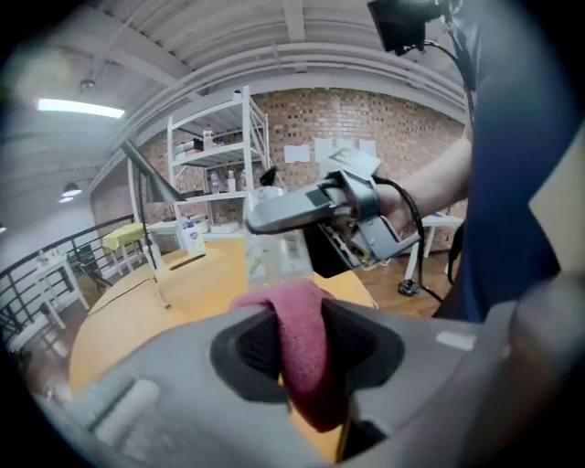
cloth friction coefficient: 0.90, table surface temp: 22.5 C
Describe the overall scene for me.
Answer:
A gripper holds a pinkish-red cloth between its dark finger pads, above a light wood-coloured table. Another grey gripper device is next to a person's arm on the right, near a clear container on the table. Behind are a white shelf unit with items on it, a brick wall with papers stuck up, and a railing on the left.
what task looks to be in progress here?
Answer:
Someone seems to be using two grippers to handle a cloth and a clear container, possibly to wipe it.
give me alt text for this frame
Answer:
Fisheye wrist view of a gripper pinching a reddish cloth over a yellowish wooden table in a brick-walled workshop.
how far away is the point at pixel (x=303, y=347) from the camera in this shot
In cm, please. Just the number.
Answer:
7
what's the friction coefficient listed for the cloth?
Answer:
0.90
